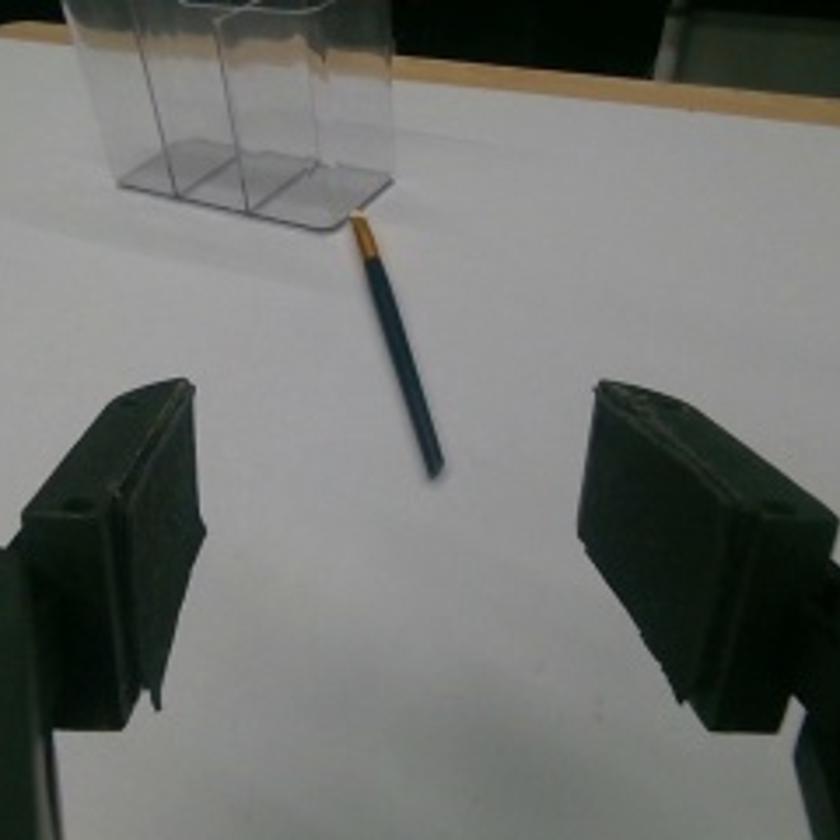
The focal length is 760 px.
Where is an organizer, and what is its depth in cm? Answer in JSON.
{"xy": [243, 99], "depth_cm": 29.2}
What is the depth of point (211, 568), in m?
0.198
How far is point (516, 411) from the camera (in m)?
0.231
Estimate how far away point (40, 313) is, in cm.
29.4
